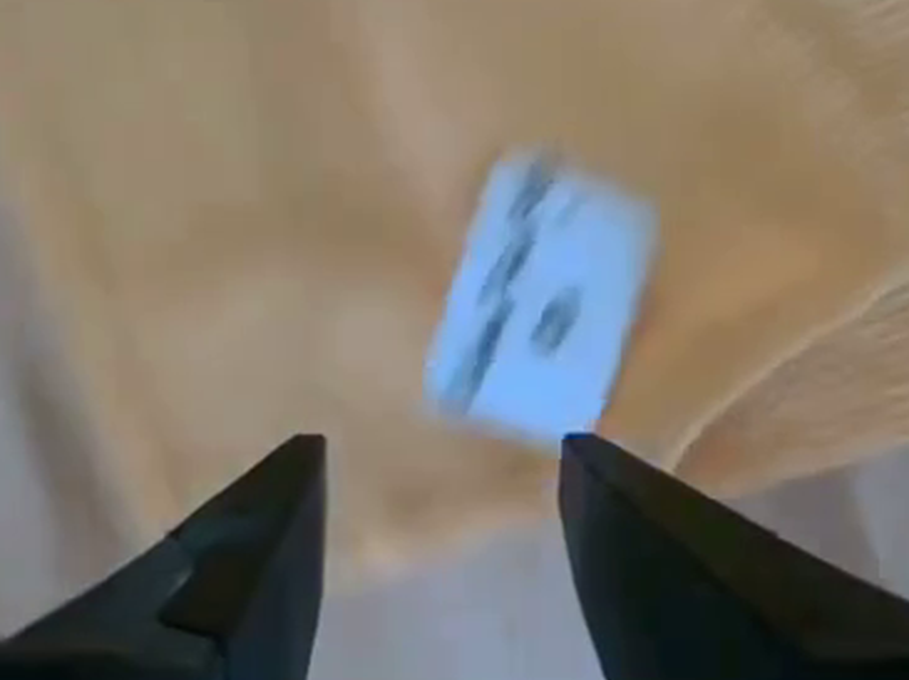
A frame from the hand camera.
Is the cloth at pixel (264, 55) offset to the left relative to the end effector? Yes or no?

yes

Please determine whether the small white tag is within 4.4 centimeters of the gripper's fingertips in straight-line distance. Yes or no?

no

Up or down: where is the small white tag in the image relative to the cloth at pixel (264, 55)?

down

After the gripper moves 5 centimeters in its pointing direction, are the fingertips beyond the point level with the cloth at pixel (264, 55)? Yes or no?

no

